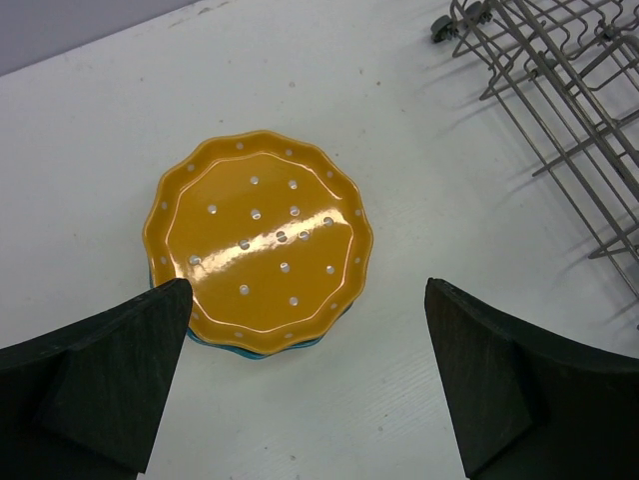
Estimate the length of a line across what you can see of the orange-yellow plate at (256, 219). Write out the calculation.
Actual size ~ 19.0 cm
Edges: (189, 156), (330, 326)
Size in the image = sqrt((330 - 189)**2 + (326 - 156)**2) = 221 px
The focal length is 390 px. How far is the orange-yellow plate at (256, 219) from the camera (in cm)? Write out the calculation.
Distance = focal length * actual size / size in the image = 390 * 19.0 / 221 = 33.5 cm
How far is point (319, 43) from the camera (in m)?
0.493
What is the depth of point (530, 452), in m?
0.077
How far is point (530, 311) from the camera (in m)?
0.436
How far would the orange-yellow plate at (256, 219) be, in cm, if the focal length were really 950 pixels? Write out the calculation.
Distance = focal length * actual size / size in the image = 950 * 19.0 / 221 = 81.7 cm
